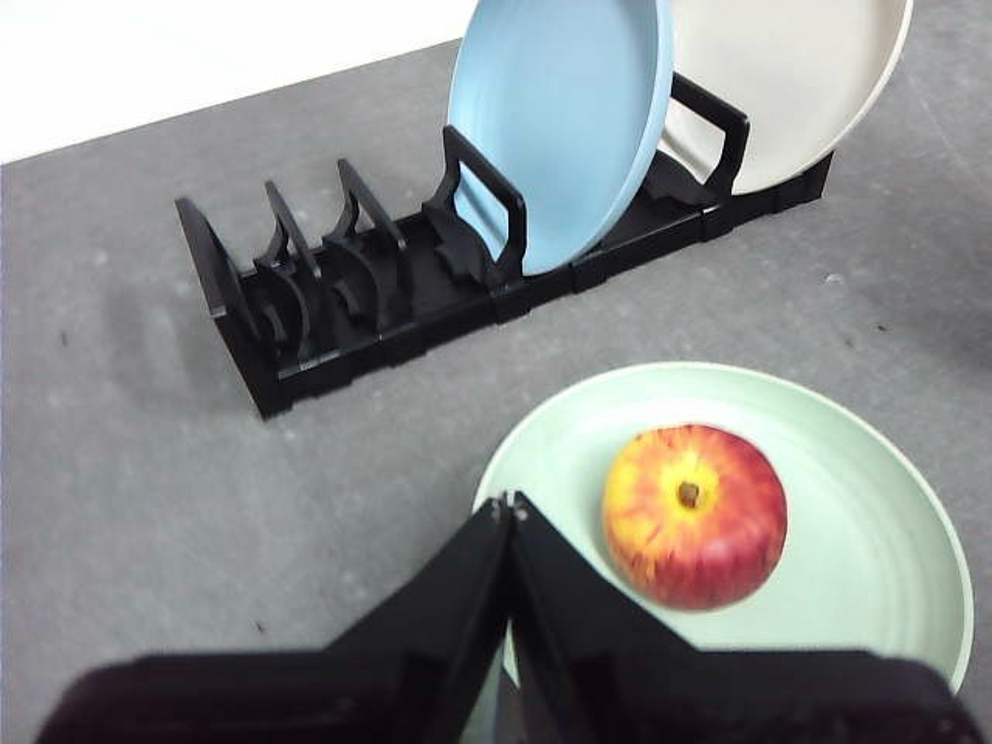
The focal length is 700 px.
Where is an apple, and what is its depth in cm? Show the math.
Position in the image: (693, 499)
Opposite edges: (602, 516), (786, 516)
Size in the image = 786 − 602 = 184 px
True size ≈ 6.9 cm
Depth = focal length × true size ÷ size in the image = 700 × 6.9 ÷ 184 = 26.2 cm
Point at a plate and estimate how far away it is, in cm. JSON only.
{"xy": [870, 577], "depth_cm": 29.2}
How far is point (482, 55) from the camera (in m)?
0.465
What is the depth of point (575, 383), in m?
0.396
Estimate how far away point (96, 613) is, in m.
0.318
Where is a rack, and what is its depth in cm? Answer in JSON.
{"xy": [349, 306], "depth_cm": 42.6}
